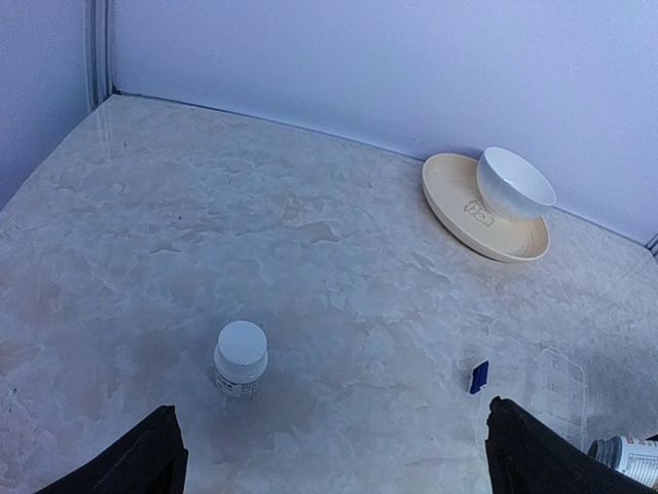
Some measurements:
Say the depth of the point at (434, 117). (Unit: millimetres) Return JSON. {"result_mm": 498}
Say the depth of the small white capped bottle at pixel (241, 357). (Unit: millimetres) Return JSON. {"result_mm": 192}
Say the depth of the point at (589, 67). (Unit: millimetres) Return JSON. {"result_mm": 402}
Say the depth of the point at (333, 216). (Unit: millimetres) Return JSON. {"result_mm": 380}
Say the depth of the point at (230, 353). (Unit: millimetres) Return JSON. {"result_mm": 192}
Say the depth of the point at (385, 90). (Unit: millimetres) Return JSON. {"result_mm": 472}
